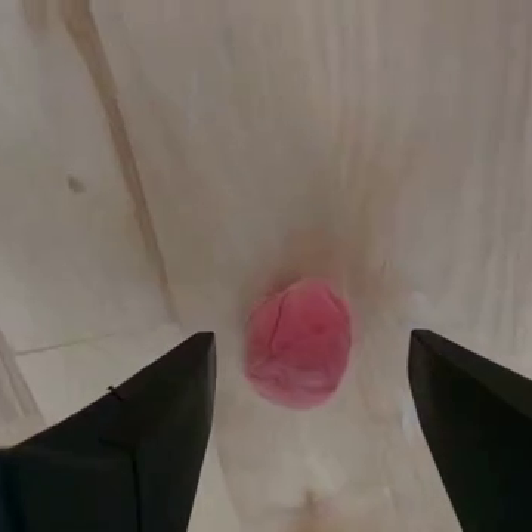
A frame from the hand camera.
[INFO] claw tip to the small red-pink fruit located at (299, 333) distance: 5 millimetres
